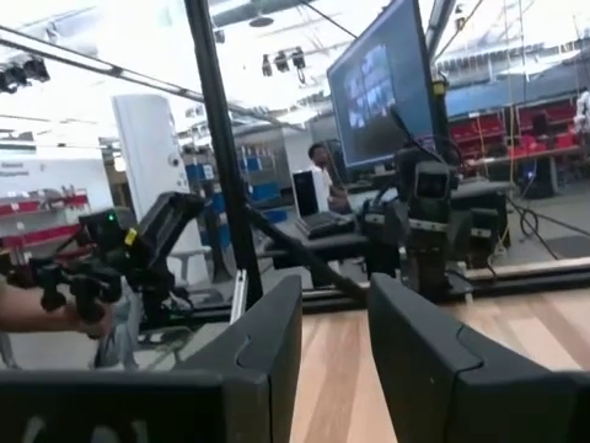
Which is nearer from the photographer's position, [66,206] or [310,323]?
[310,323]

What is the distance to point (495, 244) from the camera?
54.7 cm

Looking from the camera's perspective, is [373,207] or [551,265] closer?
[373,207]

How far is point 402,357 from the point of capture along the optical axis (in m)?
0.077

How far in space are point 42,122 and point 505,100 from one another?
5.793m

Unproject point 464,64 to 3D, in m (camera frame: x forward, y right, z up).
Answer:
(5.012, 2.150, 1.992)

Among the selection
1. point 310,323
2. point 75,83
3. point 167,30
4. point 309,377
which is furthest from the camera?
point 75,83

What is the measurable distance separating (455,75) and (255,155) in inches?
111.31

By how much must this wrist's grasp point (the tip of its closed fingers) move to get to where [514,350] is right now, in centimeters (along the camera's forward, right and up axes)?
(41.6, 28.2, -15.3)

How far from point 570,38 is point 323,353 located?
5.724 metres

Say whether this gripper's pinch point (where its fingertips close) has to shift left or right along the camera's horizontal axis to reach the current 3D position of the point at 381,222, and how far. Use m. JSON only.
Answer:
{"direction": "right", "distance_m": 0.116}

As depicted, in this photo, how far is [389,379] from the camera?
0.279ft

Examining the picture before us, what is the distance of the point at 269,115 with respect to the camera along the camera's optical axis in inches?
211.12

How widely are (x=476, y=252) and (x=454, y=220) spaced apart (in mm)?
56

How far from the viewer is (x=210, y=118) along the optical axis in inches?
30.44

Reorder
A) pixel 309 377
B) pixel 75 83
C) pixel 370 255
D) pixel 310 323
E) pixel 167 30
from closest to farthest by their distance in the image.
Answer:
pixel 309 377
pixel 310 323
pixel 370 255
pixel 167 30
pixel 75 83

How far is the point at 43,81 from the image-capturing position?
4603 mm

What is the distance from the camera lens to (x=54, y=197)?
5039 millimetres

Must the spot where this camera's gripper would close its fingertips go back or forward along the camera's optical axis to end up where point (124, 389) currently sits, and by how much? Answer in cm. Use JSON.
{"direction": "back", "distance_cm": 7.4}

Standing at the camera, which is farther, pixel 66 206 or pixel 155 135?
pixel 66 206

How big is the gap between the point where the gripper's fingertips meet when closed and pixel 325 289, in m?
0.770

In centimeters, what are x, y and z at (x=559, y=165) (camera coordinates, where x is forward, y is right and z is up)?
(490.1, 331.0, 69.8)

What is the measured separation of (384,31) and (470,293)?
797 millimetres

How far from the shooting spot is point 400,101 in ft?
3.641

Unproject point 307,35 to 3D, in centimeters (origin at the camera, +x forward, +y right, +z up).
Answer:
(505.3, 16.5, 237.5)

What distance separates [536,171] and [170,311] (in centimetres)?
533.2

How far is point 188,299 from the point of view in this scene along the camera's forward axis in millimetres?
928
